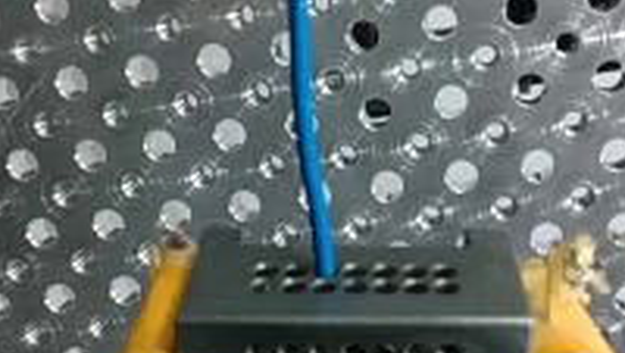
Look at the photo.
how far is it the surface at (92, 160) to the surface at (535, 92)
Close to 12.3 cm.

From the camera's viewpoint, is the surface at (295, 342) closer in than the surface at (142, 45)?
yes

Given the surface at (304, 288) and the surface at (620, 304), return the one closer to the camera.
The surface at (304, 288) is the nearer one.

